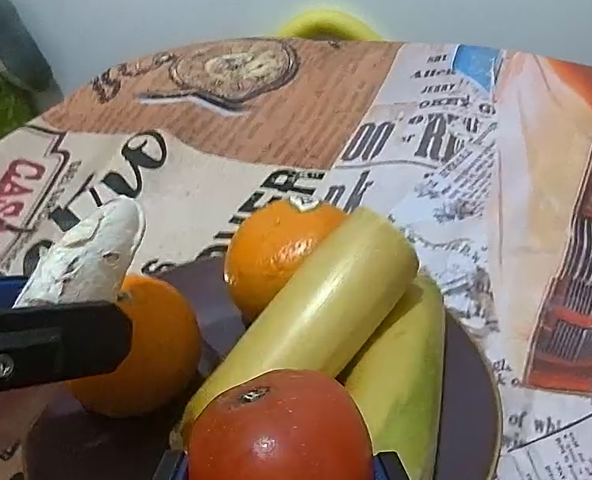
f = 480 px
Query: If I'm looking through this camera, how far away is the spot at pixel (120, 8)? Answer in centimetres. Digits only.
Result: 123.1
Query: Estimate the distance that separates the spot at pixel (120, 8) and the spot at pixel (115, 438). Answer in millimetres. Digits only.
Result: 1374
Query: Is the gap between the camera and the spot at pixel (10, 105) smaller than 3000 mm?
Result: Yes.
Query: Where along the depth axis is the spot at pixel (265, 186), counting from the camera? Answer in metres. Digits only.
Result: 0.345
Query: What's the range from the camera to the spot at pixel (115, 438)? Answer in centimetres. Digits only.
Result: 17.4
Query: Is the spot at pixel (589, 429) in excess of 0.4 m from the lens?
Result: No.
